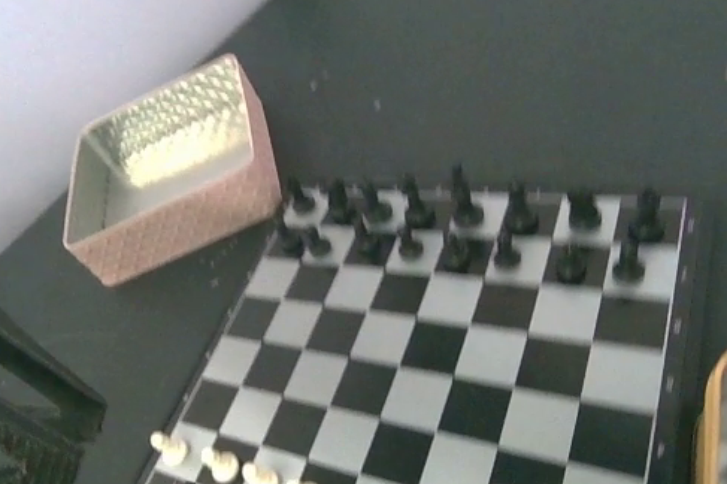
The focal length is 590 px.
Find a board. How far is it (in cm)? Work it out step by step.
Location: (397, 383)
Edges: (199, 378), (670, 455)
Span in pixels = √((670 - 199)² + (455 - 378)²) = 477 px
Physical span ≈ 26.0 cm
Distance from the camera = focal length × physical span / span in pixels = 590 × 26.0 / 477 = 32.2 cm
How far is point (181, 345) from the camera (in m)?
0.418
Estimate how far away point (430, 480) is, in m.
0.282
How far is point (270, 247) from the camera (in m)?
0.416
